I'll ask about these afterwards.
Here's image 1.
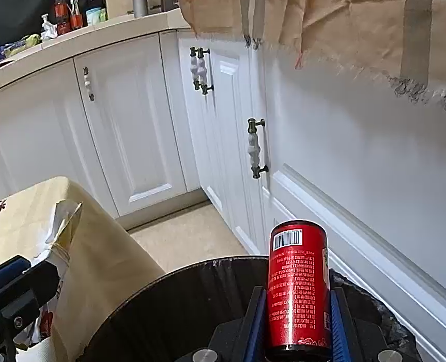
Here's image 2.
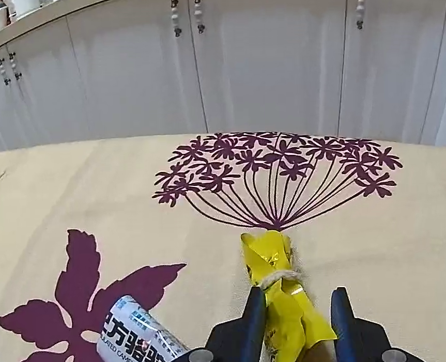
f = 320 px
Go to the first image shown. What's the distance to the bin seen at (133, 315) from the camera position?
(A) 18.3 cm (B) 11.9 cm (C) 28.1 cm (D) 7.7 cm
C
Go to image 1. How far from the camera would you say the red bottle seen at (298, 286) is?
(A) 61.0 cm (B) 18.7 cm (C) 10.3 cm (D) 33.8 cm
C
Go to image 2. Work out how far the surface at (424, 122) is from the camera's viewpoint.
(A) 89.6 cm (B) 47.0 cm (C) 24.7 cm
A
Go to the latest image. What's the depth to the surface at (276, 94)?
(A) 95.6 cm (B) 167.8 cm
A
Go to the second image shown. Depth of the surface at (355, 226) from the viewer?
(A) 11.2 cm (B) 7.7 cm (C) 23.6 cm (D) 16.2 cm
D
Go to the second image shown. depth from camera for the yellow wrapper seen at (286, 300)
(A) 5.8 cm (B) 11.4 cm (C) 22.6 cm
B
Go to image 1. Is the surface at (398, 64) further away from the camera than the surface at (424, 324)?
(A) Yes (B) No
B
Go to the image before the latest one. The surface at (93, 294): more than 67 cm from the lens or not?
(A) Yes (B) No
B
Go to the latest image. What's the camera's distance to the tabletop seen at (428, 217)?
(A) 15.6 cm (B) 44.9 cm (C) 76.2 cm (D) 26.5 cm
A
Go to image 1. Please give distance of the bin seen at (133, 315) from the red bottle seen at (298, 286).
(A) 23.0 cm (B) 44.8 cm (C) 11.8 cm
A
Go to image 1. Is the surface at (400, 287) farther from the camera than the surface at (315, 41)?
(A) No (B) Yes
B
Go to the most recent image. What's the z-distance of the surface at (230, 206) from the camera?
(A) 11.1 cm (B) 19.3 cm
B
